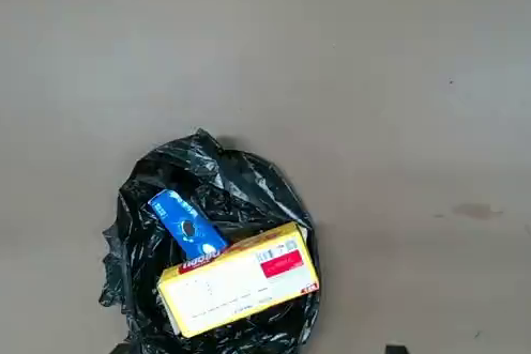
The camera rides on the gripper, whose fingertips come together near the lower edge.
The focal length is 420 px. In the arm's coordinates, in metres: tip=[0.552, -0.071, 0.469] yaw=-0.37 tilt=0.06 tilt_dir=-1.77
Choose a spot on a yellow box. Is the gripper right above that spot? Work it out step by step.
Yellow box: at (240, 280)
Where the gripper would land: (282, 193)
Gap right in the picture ≈ -0.057 m
Gap up in the picture ≈ -0.110 m
Picture right, in the arm's axes = (cos(yaw), sin(yaw)) = (cos(-0.37), sin(-0.37)) = (0.932, -0.362)
Picture up, in the arm's axes = (-sin(yaw), cos(yaw)) = (0.362, 0.932)
Move = gap right × picture right + gap up × picture up = -0.057 × (0.932, -0.362) + (-0.110) × (0.362, 0.932) = (-0.093, -0.082) m
Target = tip + move = (0.552, -0.071) + (-0.093, -0.082) = (0.459, -0.153) m
Length of the move = √((-0.093)² + (-0.082)²) = 0.124 m
Lined up (within 0.02 m)? 0.124 ≥ 0.02, so no
